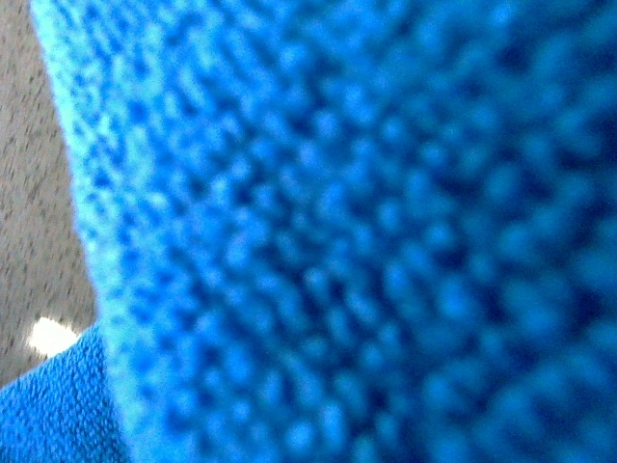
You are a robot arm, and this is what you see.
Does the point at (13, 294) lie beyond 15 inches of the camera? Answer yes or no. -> no
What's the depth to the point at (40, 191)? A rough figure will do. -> approximately 7 inches
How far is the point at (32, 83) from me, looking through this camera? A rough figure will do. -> approximately 7 inches
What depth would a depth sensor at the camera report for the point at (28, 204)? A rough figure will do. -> approximately 7 inches
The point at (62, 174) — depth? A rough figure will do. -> approximately 7 inches
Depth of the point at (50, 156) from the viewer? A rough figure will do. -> approximately 7 inches
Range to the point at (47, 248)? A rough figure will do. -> approximately 7 inches
